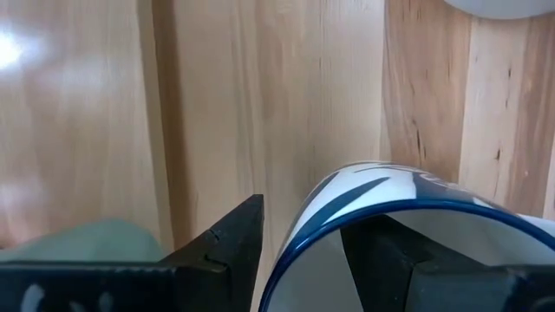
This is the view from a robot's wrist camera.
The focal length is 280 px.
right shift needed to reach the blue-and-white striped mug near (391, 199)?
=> yes
